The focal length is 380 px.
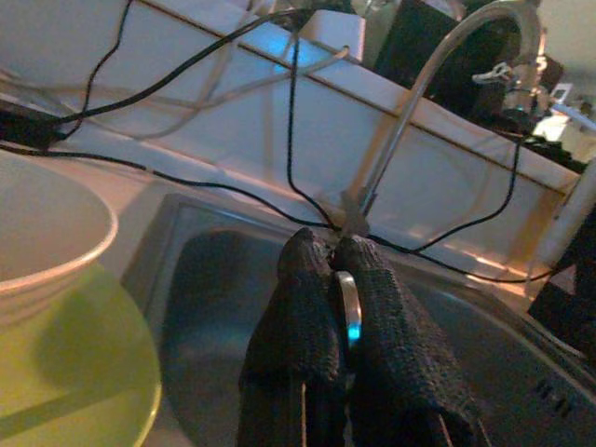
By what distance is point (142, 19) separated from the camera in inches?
17.38

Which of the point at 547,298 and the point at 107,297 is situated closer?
the point at 107,297

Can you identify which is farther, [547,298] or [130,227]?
[547,298]

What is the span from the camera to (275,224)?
0.530 meters

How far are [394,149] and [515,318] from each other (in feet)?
1.058

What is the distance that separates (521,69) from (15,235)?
39.9 centimetres

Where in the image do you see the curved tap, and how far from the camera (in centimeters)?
(432, 62), 47.6 centimeters

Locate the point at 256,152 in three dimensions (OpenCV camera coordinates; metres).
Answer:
(-0.063, -0.105, 0.547)

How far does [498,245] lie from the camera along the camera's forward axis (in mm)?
702

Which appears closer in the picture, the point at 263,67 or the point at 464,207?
the point at 263,67

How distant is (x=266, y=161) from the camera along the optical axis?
55.5 centimetres

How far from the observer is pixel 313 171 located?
56.5 cm

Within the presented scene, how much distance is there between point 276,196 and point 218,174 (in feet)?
0.296

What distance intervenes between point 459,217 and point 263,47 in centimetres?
43.0

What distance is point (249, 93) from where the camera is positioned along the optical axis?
1.659 ft

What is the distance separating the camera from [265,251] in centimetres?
49.6

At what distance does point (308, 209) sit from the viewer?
0.579 metres

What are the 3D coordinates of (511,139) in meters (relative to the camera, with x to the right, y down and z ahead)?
(0.326, -0.132, 0.577)
